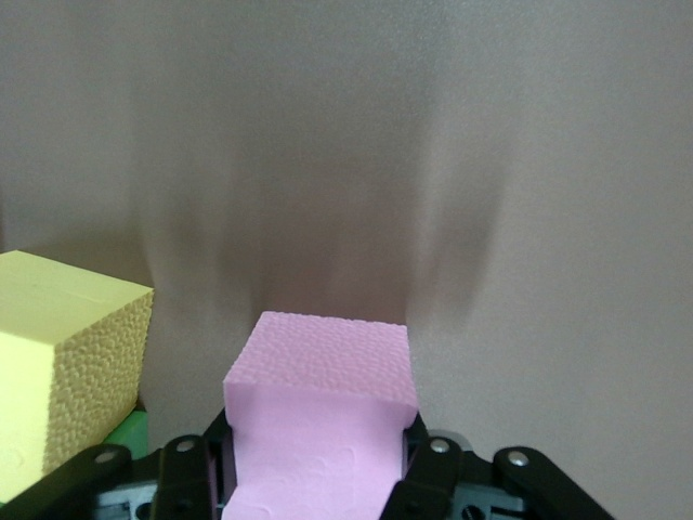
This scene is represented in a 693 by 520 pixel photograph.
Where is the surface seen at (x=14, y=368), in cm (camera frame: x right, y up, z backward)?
(-9.8, -3.0, -12.1)

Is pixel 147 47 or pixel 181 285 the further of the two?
pixel 181 285

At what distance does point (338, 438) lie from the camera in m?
0.12

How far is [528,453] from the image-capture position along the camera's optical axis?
0.352ft

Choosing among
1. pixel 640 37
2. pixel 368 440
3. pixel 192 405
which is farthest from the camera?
pixel 192 405

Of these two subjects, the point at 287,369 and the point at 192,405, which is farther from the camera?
the point at 192,405

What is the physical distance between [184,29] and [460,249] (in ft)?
0.44

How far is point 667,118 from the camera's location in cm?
15.4

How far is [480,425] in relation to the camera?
187mm

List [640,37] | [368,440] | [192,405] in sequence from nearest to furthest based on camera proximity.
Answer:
1. [368,440]
2. [640,37]
3. [192,405]

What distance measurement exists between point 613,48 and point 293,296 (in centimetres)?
15.2

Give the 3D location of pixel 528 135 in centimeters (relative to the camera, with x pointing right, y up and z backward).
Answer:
(6.8, 4.9, -15.8)

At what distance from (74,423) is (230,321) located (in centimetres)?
6.5

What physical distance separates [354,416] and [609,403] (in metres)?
0.13

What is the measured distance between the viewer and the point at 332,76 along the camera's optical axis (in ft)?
0.51

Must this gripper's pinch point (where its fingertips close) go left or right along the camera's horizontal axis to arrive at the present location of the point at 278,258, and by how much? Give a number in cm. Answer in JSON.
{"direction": "left", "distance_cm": 1.9}

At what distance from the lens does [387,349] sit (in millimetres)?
150

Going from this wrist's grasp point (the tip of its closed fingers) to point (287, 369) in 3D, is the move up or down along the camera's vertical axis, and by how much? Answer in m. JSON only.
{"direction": "up", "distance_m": 0.030}

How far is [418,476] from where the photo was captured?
9.8cm

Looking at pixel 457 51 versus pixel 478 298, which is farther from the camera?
pixel 478 298

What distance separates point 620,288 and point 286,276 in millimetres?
137

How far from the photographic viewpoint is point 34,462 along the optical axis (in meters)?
0.13

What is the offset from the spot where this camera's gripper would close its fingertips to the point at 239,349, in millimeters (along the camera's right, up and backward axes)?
(-38, 25, -20)

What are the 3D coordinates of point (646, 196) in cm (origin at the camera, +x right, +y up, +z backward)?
(11.5, 2.6, -16.1)

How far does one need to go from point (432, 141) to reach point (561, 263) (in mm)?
72

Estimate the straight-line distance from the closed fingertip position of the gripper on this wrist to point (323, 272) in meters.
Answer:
0.06

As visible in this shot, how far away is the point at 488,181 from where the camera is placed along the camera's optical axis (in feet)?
0.53
